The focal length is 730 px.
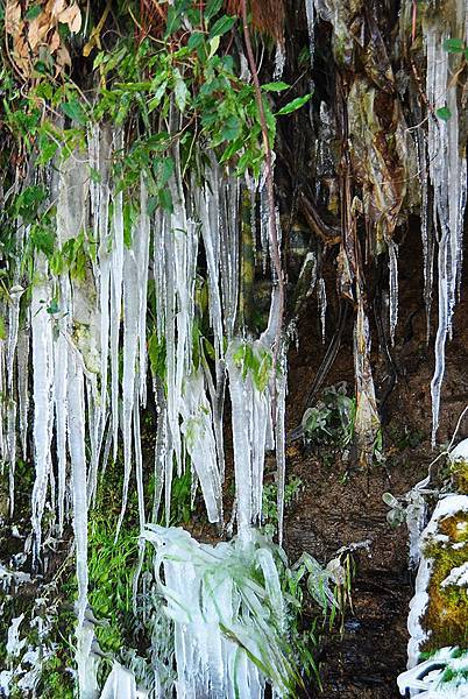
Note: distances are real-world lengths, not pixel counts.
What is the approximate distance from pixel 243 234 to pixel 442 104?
779mm

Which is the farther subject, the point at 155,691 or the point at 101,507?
the point at 101,507

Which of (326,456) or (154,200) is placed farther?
(326,456)

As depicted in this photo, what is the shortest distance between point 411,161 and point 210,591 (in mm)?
1551

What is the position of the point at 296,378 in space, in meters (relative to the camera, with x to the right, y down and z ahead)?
(0.27, 0.13, 3.20)

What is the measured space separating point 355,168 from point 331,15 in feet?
1.51

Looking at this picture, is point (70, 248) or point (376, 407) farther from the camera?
point (376, 407)

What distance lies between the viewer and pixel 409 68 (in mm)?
2152

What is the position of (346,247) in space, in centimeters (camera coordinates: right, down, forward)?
(38, -34, 244)

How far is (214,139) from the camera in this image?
2.05 metres

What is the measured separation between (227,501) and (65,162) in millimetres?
1516

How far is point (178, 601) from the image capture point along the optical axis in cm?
245

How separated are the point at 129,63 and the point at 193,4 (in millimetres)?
293

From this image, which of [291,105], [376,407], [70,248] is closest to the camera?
[291,105]

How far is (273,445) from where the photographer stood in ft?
8.30

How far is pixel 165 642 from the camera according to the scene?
2.81 m

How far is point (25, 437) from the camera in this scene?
3.05m

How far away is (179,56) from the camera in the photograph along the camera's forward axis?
1959 millimetres

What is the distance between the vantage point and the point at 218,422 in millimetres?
2633

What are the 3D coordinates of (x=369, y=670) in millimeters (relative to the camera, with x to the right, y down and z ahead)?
(472, 1117, 2539)

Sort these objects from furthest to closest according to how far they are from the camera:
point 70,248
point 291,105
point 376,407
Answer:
point 376,407 > point 70,248 > point 291,105

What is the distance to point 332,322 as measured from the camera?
3.10 meters

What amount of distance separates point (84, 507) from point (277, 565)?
76 cm
